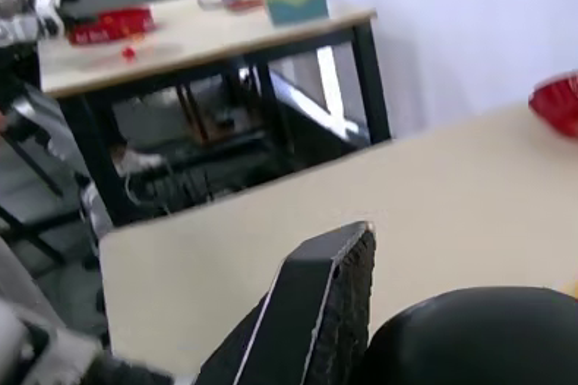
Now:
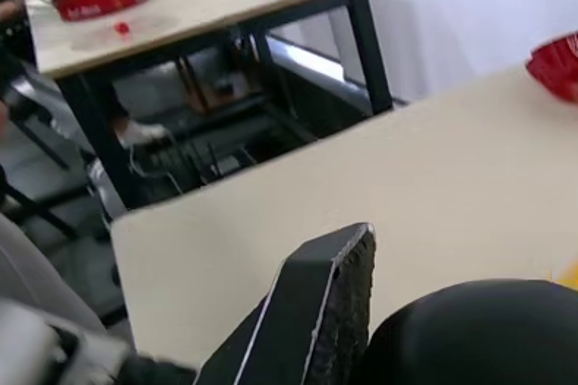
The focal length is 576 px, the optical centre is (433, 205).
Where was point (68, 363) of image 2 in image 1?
[35, 360]
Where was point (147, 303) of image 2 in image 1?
[129, 319]
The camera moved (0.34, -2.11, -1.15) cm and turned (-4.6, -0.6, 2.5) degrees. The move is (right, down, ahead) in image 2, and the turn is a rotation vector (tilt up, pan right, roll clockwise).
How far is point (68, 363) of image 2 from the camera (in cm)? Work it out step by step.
Same point in image 1: (35, 360)
Lens distortion: too large to triangulate
Depth ≈ 29.1 cm
